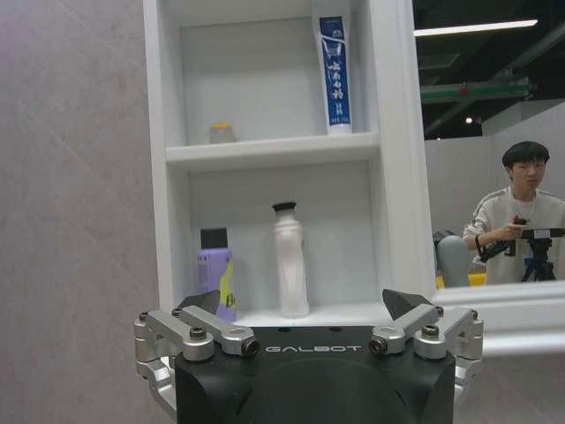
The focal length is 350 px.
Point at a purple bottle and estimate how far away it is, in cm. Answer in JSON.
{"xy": [216, 276], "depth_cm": 43.1}
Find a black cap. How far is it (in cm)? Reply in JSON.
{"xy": [283, 207], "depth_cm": 45.2}
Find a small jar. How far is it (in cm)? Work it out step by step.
Location: (222, 132)
Edges: (209, 133), (233, 133)
Size in the image = 233 - 209 = 24 px
Actual size ≈ 3.2 cm
Distance = focal length * actual size / size in the image = 350 * 3.2 / 24 = 46.7 cm
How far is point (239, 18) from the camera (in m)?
0.483
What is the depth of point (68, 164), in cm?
53.1
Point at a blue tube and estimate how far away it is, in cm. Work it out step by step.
Location: (335, 74)
Edges: (324, 75), (348, 73)
Size in the image = sqrt((348 - 324)^2 + (75 - 73)^2) = 24 px
Actual size ≈ 3.2 cm
Distance = focal length * actual size / size in the image = 350 * 3.2 / 24 = 46.7 cm
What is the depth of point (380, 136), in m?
0.400
